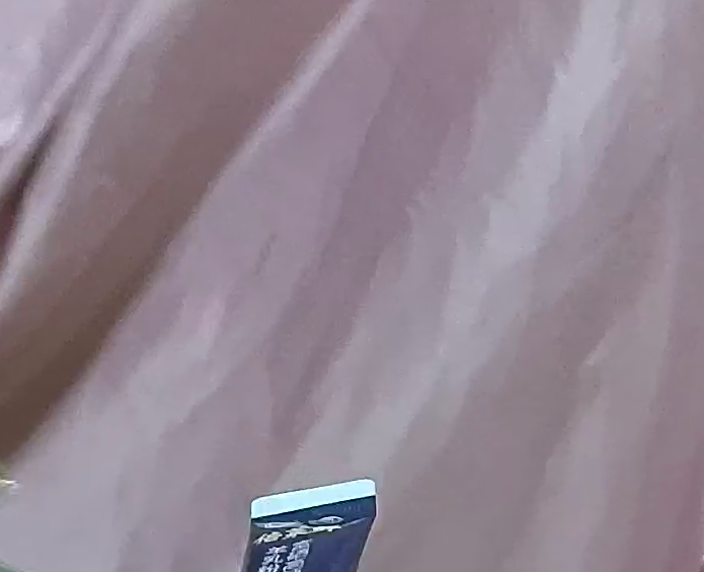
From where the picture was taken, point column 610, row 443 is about 48 centimeters away.
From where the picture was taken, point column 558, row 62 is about 49 centimeters away.
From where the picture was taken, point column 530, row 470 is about 48 centimeters away.
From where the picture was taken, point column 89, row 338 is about 53 centimeters away.
